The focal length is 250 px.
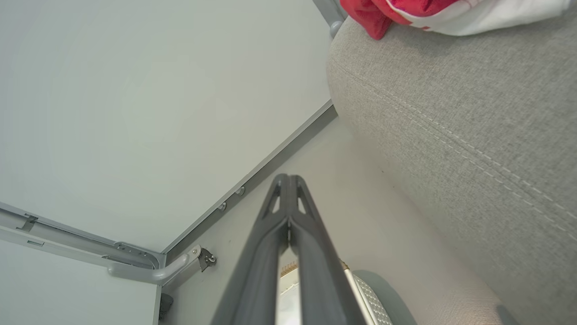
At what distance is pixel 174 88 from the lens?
58.5 centimetres

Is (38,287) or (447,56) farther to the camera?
(38,287)

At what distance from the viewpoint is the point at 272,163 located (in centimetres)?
87.7

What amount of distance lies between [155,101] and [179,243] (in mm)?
609

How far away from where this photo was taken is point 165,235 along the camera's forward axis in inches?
33.97

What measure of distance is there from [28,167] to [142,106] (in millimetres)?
347

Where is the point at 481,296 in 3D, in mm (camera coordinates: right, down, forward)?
(290, 200, 368)

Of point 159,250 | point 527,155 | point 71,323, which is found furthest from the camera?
point 159,250

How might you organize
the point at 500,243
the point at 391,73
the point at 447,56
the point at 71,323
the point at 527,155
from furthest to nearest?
the point at 71,323 → the point at 391,73 → the point at 447,56 → the point at 500,243 → the point at 527,155

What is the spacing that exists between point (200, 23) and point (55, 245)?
2.311 ft

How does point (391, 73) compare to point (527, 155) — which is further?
point (391, 73)

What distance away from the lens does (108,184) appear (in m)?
0.684

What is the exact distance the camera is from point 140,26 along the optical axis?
1.615 feet

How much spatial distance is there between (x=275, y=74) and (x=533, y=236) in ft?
1.923

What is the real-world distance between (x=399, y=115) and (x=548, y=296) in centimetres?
16.1

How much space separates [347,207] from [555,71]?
483mm

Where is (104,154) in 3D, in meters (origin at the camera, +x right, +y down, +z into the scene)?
(-0.487, -0.020, 0.629)

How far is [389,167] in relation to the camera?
0.287 metres

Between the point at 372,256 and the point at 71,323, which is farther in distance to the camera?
the point at 71,323

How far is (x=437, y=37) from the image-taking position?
20.9 cm

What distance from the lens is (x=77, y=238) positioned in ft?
2.427

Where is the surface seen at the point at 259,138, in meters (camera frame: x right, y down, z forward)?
(-0.087, -0.071, 0.731)

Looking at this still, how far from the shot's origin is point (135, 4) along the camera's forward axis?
0.467 metres
